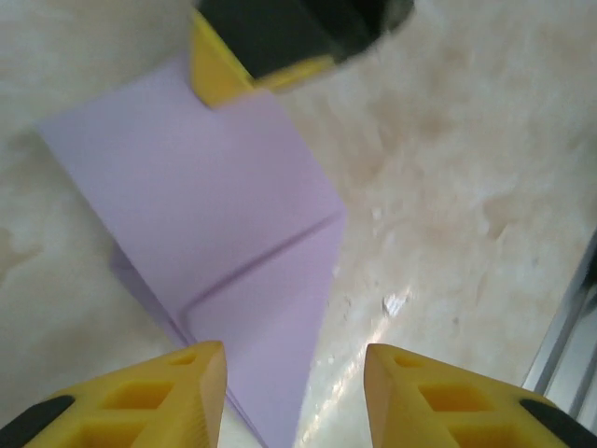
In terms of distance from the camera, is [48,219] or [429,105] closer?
[48,219]

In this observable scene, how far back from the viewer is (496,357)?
23.4cm

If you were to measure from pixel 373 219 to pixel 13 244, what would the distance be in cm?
19.5

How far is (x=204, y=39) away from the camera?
0.14 meters

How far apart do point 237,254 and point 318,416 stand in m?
0.10

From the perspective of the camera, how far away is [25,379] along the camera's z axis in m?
0.17

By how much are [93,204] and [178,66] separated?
76 mm

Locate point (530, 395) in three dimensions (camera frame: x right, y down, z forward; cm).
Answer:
(4.4, 3.1, 6.6)

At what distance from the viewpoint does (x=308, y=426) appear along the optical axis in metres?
0.19

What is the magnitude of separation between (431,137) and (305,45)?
15.9 cm

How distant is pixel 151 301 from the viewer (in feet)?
0.61

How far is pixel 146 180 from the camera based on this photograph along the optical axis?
0.16 meters

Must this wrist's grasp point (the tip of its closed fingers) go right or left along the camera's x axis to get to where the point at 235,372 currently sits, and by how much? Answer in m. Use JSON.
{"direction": "left", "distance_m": 0.027}

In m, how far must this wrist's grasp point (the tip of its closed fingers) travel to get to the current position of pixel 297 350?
0.08

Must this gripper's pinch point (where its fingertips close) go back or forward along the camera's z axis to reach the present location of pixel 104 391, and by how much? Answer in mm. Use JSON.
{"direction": "back", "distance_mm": 27}

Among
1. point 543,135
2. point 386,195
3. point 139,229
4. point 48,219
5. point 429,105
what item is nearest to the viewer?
point 139,229

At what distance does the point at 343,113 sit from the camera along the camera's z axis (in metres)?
0.24

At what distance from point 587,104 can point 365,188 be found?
0.24 metres

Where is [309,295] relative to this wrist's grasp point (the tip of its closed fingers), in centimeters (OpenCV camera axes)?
(0.7, -0.2, 8.1)

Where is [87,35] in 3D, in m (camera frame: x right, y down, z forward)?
(-0.118, -0.111, 0.210)

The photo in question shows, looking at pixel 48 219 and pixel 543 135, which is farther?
pixel 543 135

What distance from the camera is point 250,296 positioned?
0.544 ft

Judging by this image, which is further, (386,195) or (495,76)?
(495,76)

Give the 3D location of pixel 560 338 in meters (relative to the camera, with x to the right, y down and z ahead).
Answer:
(0.185, 0.077, 0.251)

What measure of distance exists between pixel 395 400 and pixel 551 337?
0.798 feet

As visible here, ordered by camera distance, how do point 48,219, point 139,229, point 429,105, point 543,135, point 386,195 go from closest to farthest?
1. point 139,229
2. point 48,219
3. point 386,195
4. point 429,105
5. point 543,135

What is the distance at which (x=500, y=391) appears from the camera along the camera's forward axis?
67 millimetres
